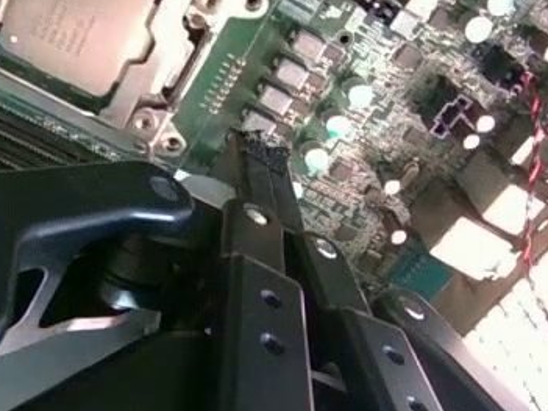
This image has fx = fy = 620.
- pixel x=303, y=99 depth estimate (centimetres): 21.4
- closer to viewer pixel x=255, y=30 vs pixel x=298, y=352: pixel x=298, y=352
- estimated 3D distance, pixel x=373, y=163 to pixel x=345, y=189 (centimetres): 1.4
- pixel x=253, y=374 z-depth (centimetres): 7.6
